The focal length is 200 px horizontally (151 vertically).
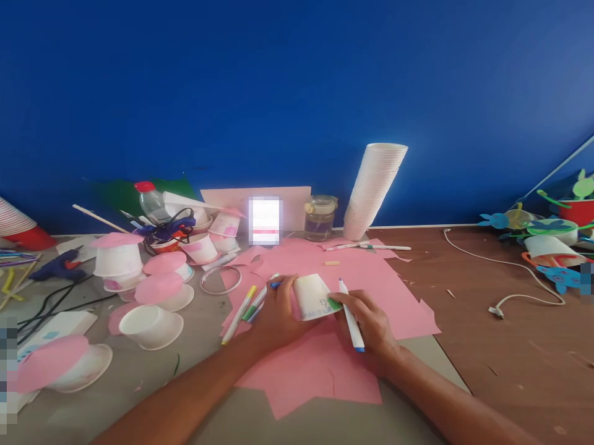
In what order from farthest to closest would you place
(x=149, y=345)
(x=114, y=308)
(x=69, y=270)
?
(x=69, y=270) > (x=114, y=308) > (x=149, y=345)

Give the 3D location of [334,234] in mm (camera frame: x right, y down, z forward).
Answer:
(105, 46, 567)

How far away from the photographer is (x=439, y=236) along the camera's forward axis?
567mm

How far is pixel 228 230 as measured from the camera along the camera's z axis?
45.6 cm

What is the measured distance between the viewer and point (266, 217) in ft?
1.582

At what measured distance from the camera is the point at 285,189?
1.532 ft

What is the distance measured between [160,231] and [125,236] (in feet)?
0.199

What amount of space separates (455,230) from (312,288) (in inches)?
20.29

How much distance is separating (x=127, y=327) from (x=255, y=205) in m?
0.357

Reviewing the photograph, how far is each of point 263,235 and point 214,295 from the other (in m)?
0.198

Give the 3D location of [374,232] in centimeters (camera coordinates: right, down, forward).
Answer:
(21.9, 3.7, 57.4)

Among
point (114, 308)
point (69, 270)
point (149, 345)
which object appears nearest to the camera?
point (149, 345)

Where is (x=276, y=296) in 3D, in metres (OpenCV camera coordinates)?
(-0.032, 0.154, 0.305)

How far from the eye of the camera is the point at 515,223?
56.7 centimetres

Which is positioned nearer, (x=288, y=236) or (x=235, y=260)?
(x=235, y=260)

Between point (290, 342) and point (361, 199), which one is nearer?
point (290, 342)

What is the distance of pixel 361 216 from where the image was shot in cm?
45.9

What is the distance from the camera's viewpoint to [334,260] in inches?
18.12

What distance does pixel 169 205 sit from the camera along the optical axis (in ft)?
1.339

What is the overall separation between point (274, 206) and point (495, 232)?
2.041 feet

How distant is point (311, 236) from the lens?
53.4 cm

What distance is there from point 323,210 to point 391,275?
23.4 cm

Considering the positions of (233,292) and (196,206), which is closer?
(233,292)
